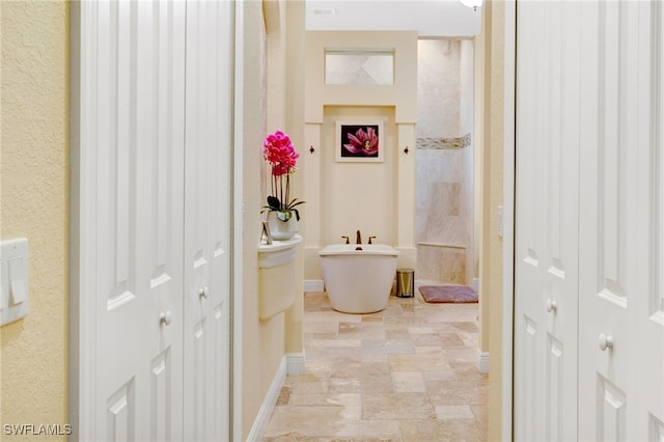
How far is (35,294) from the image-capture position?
74cm

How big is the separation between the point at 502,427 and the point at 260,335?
1175mm

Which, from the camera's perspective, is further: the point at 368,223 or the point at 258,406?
the point at 368,223

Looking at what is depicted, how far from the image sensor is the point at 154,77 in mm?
1172

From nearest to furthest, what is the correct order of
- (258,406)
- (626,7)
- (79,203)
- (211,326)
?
(79,203) → (626,7) → (211,326) → (258,406)

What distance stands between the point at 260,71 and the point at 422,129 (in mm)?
4517

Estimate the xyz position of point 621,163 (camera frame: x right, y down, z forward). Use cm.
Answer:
(61, -12, 103)

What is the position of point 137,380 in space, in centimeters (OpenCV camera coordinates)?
(-44, 36, 110)

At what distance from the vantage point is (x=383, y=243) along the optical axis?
19.5 ft

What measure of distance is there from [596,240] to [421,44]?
602 cm

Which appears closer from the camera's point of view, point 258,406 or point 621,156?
point 621,156

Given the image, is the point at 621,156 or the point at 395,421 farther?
the point at 395,421

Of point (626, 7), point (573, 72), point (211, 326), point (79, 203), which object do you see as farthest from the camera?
point (211, 326)

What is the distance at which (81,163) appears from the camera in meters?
0.82

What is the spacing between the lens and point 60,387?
807 millimetres

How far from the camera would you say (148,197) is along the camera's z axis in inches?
45.3

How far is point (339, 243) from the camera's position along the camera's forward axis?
5980mm

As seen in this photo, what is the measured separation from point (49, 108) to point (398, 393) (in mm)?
2555

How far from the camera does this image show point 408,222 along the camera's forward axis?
5.77 m

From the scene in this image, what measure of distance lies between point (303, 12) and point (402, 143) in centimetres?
280

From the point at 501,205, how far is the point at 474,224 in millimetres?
4537

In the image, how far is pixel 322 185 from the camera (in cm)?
595

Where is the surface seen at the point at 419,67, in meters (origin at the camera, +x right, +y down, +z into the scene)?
(1.20, -2.09, 6.64)
